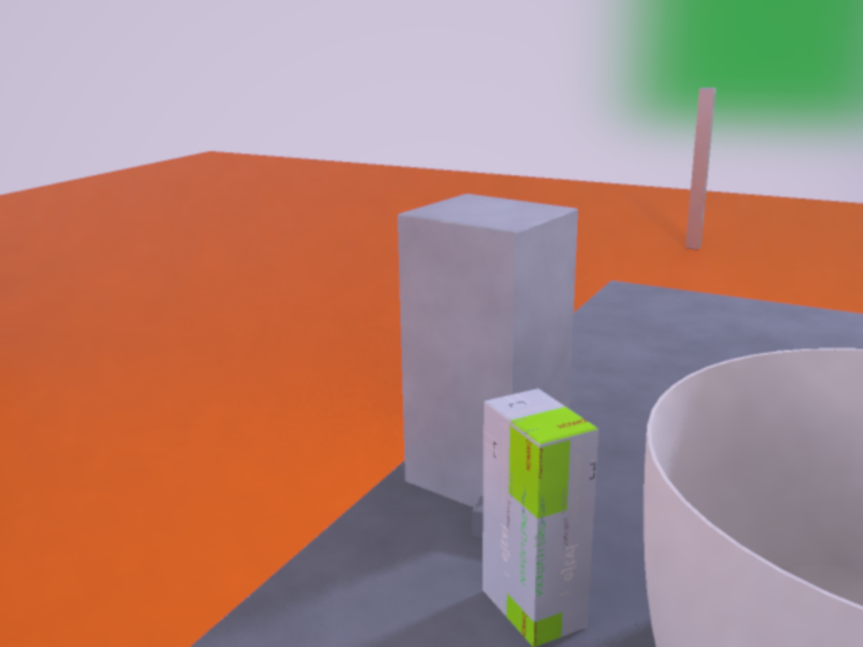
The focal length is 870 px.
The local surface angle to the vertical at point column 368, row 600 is 90°.
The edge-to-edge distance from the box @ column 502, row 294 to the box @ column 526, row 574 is 5 centimeters.
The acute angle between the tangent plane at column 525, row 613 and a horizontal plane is 90°.
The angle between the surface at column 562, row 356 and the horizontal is 90°.
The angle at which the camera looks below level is 20°.
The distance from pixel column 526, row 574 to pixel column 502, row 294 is 13 centimeters.
